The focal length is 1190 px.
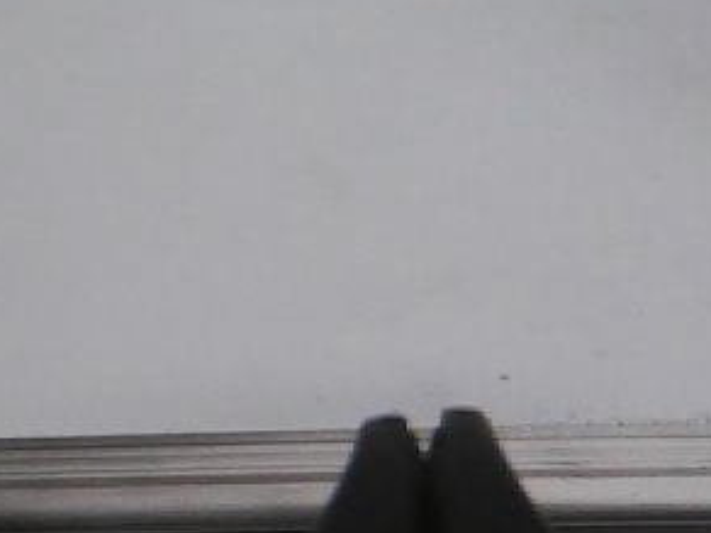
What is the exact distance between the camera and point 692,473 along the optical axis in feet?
0.873

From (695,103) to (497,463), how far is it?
0.679 ft

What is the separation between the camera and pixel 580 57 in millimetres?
292

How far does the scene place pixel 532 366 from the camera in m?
0.277

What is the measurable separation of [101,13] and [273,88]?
1.91 inches

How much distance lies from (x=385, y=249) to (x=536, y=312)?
0.127 ft

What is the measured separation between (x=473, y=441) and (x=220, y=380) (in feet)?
0.595

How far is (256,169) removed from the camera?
0.291 m

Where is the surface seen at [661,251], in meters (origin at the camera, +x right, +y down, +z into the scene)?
(0.073, -0.003, 0.281)

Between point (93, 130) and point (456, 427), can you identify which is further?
point (93, 130)

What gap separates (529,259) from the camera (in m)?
0.283

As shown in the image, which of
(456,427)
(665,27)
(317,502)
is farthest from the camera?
(665,27)

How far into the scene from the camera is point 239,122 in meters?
0.293

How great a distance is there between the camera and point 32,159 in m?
0.295

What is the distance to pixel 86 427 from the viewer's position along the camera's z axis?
0.281 metres

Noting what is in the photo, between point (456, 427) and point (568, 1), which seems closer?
point (456, 427)

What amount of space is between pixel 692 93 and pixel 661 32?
1.8 centimetres

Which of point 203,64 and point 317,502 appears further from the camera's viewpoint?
point 203,64

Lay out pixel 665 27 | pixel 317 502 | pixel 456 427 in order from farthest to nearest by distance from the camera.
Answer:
pixel 665 27 → pixel 317 502 → pixel 456 427

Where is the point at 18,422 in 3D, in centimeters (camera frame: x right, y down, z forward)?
(-7.7, 3.5, 28.3)

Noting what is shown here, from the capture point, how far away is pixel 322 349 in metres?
0.281

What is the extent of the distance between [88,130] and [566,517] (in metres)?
0.146

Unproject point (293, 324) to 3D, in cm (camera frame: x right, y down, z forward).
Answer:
(-1.4, 1.4, 28.3)
